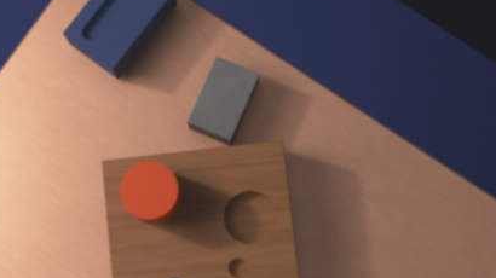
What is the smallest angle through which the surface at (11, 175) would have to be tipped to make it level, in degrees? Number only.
0
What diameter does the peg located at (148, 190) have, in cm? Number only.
5
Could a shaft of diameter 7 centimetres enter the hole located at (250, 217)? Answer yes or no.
no
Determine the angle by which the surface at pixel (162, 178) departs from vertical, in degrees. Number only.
90
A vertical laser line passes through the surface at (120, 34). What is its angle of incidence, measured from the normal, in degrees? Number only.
0
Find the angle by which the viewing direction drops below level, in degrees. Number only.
81
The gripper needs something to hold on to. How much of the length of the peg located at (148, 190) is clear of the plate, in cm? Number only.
4
